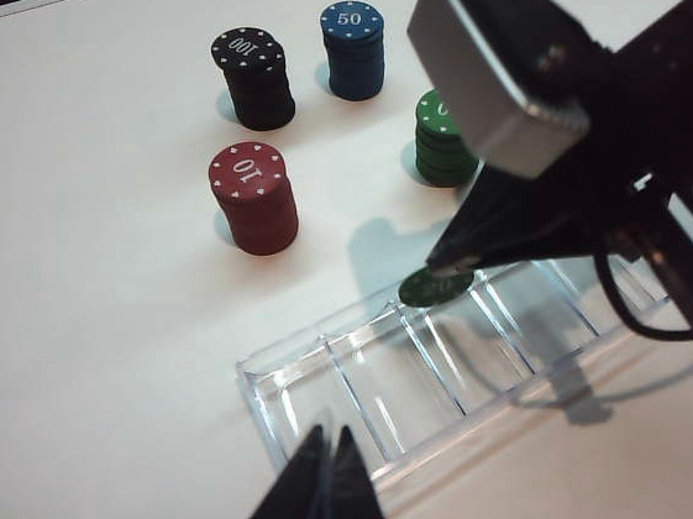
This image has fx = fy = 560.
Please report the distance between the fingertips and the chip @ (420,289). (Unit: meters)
0.190
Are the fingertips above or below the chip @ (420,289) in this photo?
below
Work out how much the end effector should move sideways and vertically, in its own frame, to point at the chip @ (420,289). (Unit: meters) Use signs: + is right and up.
0.026, -0.087
